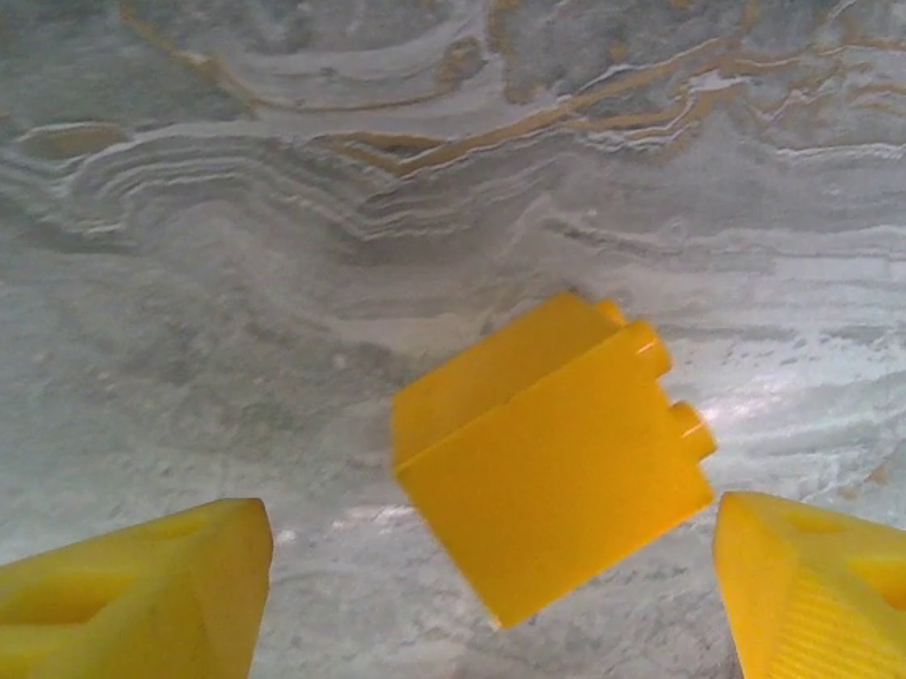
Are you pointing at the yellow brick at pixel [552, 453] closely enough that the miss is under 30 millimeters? yes
